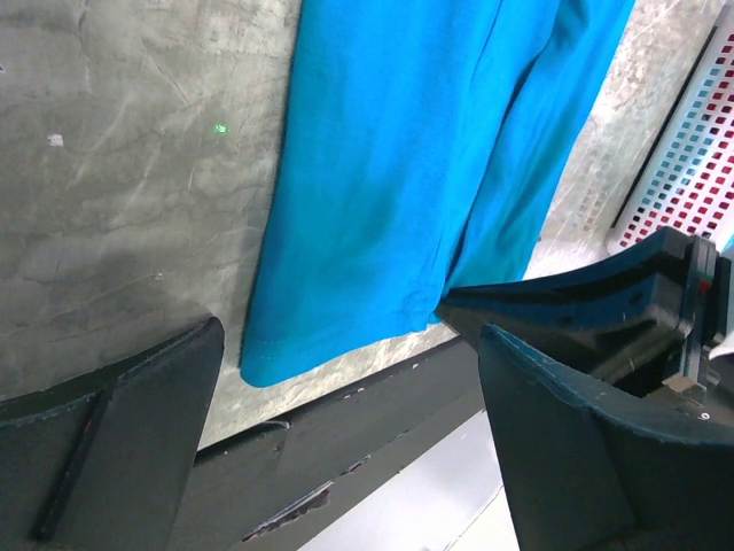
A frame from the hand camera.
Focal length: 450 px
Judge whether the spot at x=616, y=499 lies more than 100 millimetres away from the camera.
no
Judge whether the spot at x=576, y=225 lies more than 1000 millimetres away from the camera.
no
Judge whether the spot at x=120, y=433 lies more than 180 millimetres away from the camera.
no
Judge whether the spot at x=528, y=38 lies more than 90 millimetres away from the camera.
yes
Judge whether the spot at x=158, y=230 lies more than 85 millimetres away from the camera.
yes
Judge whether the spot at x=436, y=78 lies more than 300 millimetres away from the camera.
no
